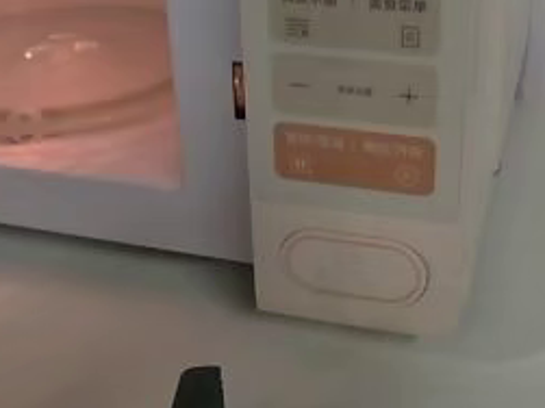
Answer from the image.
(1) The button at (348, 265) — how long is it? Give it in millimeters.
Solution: 56 millimeters
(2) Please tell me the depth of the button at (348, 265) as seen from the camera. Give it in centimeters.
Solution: 32.4 centimeters
